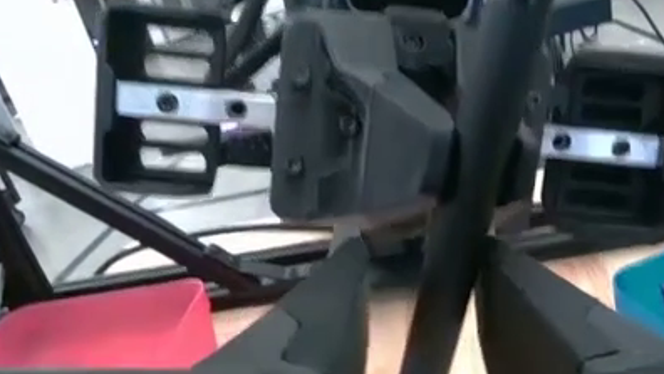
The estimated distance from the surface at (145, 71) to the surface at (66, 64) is 4.281 metres.
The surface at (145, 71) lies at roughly 0.172 metres from the camera.
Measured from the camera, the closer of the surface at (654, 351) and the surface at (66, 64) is the surface at (654, 351).
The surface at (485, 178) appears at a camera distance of 0.088 metres.
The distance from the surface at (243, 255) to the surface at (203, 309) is 0.115 metres.
